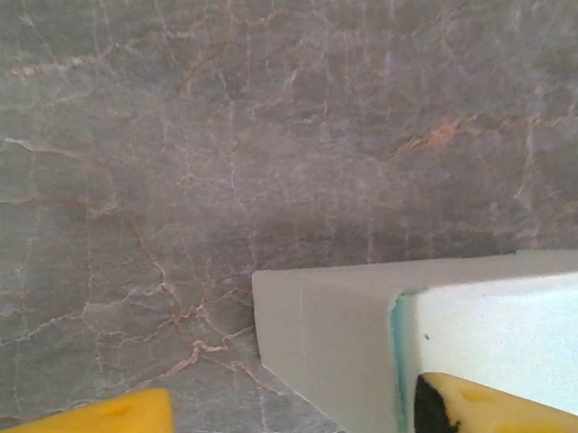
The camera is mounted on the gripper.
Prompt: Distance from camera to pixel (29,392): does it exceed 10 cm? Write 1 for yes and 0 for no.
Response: 1

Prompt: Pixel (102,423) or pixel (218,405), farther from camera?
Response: pixel (218,405)

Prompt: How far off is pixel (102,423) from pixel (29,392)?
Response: roughly 11.2 cm

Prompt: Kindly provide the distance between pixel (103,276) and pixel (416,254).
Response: roughly 14.4 cm

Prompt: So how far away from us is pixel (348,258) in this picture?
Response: roughly 20.6 cm

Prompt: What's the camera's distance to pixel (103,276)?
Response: roughly 16.6 cm

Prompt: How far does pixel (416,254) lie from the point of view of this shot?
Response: roughly 22.0 cm

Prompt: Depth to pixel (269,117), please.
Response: roughly 18.8 cm

